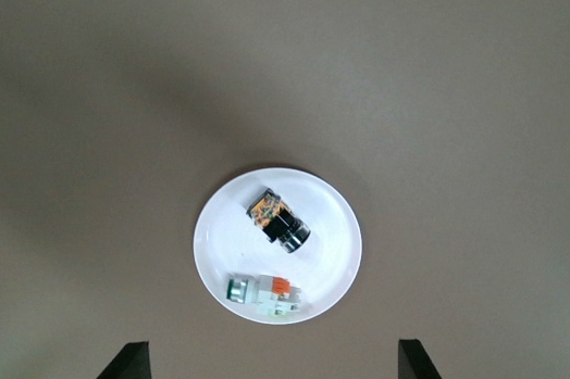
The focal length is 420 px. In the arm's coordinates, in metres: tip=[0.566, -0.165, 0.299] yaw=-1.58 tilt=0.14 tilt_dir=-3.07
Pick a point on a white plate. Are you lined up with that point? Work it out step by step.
White plate: pixel (230, 247)
Where the gripper would land: (285, 179)
Offset right in the picture ≈ -0.064 m
Offset up in the picture ≈ -0.078 m
Picture right, in the arm's axes = (cos(yaw), sin(yaw)) = (cos(-1.58), sin(-1.58)) = (-0.009, -1.000)
Picture up, in the arm's axes = (-sin(yaw), cos(yaw)) = (1.000, -0.009)
Move = offset right * picture right + offset up * picture up = -0.064 * (-0.009, -1.000) + (-0.078) * (1.000, -0.009) = (-0.077, 0.065) m
Target = tip + move = (0.566, -0.165) + (-0.077, 0.065) = (0.489, -0.100) m
Distance to move = sqrt((-0.077)^2 + 0.065^2) = 0.101 m
Lined up (within 0.02 m)? 0.101 >= 0.02, so no
